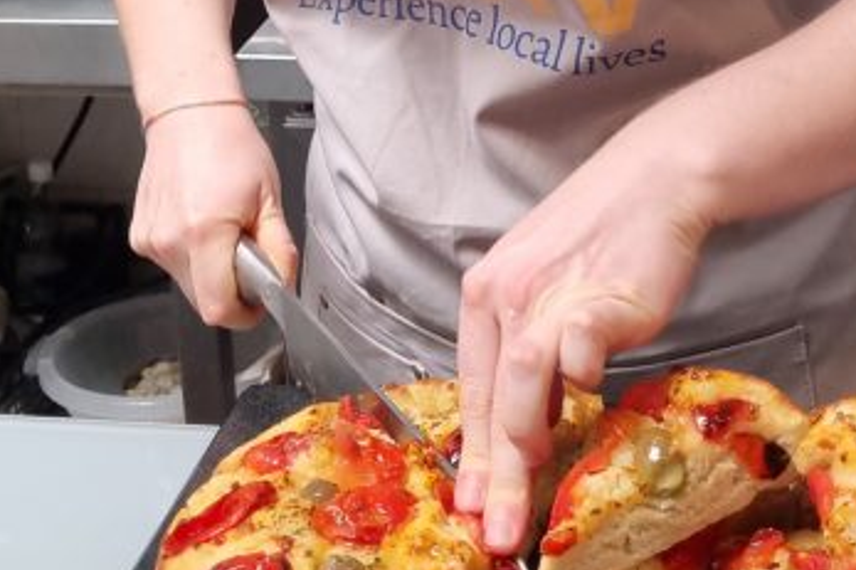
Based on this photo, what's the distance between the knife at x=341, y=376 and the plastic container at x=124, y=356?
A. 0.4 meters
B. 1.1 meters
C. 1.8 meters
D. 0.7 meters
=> B. 1.1 meters
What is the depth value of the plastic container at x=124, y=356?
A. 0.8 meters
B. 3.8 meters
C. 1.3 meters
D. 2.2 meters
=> D. 2.2 meters
